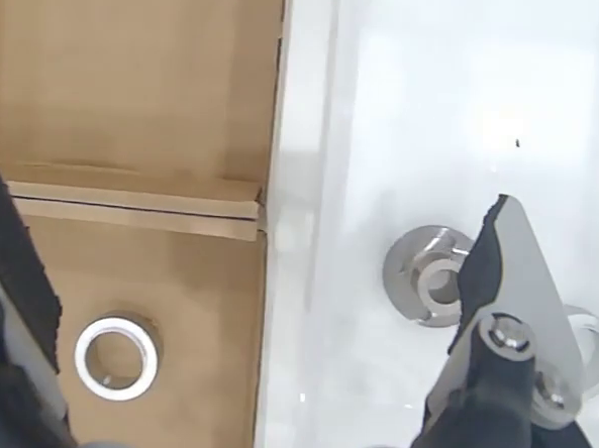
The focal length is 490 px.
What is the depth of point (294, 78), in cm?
26.9
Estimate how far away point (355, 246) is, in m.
0.272
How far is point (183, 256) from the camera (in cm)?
28.2
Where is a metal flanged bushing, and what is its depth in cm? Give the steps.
Pixel: (106, 383)
Edges: (74, 358), (160, 358)
Apparent size = 160 - 74 = 86 px
Real size ≈ 5.1 cm
Depth = focal length × real size / apparent size = 490 × 5.1 / 86 = 29.1 cm
